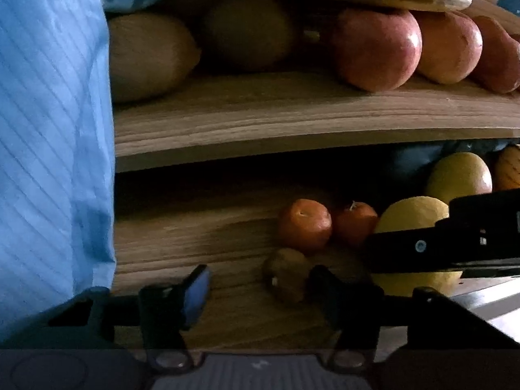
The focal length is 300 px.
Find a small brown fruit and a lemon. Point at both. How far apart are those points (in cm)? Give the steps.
Small brown fruit: pixel (285, 274), depth ≈ 15.3 cm
Lemon: pixel (409, 217), depth ≈ 13.7 cm
Difference across the image ≈ 6.7 cm
Depth difference = 15.3 - 13.7 = 1.6 cm
Total distance = √(difference across the image² + depth difference²) = √(6.7² + 1.6²) = 6.9 cm
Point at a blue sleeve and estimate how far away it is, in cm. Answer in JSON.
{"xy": [17, 118], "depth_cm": 6.3}
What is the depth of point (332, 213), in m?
0.18
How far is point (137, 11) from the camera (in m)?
0.13
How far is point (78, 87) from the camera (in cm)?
8.3
